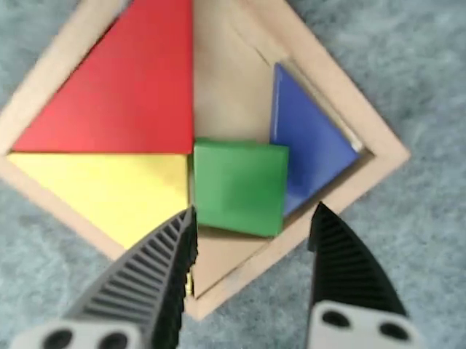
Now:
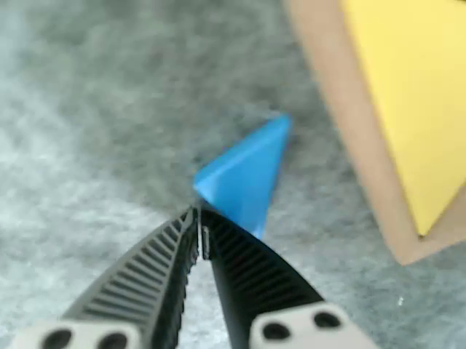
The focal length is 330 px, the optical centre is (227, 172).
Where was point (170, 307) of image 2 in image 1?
on the gripper
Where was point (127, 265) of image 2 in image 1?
on the gripper
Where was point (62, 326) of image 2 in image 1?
on the gripper
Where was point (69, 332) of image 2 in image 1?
on the gripper
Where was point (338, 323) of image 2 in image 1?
on the gripper
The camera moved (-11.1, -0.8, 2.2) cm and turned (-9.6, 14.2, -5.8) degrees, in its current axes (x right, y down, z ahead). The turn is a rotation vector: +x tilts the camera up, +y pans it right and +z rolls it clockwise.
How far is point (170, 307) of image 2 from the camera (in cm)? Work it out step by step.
Match in image 1: it moves with the camera, so can't triangulate
Estimated depth ≈ 8.8 cm
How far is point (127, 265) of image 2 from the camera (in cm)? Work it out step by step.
Match in image 1: it moves with the camera, so can't triangulate
Estimated depth ≈ 9.5 cm
